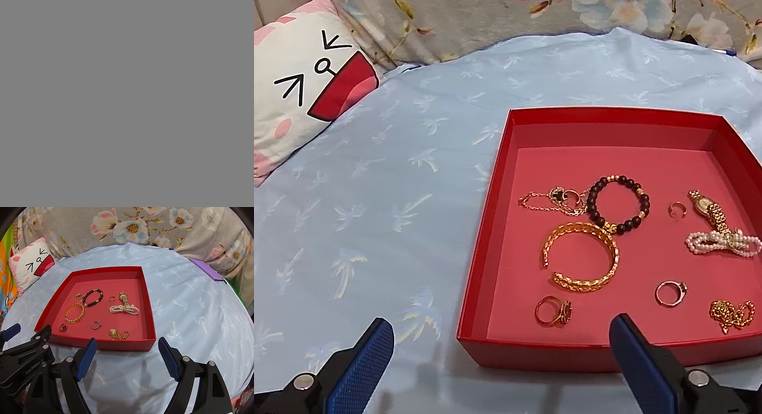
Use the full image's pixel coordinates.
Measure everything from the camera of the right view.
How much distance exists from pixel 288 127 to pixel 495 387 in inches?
22.04

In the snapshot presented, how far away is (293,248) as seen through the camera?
0.913 ft

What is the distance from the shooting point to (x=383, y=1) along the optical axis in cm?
51.1

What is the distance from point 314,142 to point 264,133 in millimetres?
109

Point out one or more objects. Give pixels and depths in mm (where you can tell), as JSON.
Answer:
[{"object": "looped pearl strand", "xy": [723, 246]}, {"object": "smooth pale blue cloth", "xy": [363, 191], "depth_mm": 329}, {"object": "woven gold bangle", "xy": [580, 257]}, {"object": "gold link watch", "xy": [710, 209], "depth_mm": 220}, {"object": "dark round-beaded bracelet", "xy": [618, 208]}, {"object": "soft cat-face cushion", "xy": [291, 88], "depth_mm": 427}]

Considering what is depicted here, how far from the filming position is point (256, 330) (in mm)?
201

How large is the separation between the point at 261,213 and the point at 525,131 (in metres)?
0.41

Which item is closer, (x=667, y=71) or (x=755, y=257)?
(x=755, y=257)

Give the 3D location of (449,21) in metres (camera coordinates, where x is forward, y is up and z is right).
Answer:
(0.565, 0.416, -0.125)

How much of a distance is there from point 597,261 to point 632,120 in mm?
171

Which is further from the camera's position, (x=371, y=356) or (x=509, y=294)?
(x=509, y=294)

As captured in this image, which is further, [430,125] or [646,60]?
[646,60]

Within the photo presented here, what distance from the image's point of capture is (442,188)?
30.7cm

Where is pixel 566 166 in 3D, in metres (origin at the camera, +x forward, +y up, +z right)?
(0.301, 0.042, 0.060)

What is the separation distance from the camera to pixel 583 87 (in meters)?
0.44

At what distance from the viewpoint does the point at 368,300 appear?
0.22m

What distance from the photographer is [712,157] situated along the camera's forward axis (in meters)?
0.28

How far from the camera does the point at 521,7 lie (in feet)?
1.77
